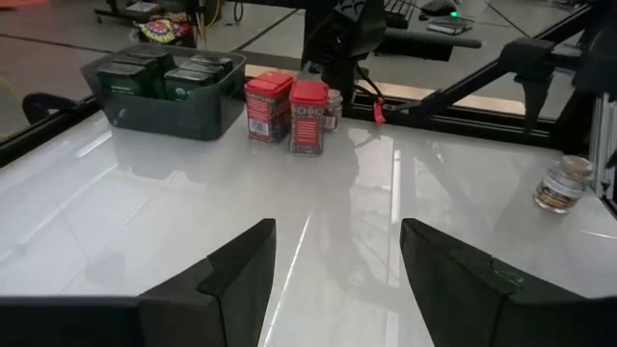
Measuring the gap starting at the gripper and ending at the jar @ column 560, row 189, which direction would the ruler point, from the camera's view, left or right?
right
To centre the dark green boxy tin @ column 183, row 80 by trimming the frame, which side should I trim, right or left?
right
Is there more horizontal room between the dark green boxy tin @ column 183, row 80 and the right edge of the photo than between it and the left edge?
yes
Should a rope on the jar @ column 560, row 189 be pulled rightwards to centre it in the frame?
no
